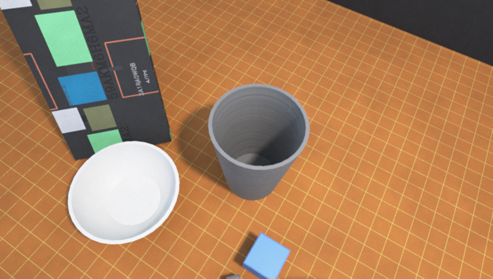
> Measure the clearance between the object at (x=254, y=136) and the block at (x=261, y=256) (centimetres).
3.6
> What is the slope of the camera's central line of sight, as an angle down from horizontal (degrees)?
61
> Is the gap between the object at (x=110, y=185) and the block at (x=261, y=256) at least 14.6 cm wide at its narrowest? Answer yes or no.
no
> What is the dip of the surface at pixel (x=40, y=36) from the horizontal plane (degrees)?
62
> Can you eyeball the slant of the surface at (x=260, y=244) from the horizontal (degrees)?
0
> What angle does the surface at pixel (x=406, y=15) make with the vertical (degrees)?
0
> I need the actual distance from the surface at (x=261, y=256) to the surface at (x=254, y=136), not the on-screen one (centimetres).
11.7
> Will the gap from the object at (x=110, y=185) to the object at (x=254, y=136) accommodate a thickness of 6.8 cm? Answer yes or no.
no
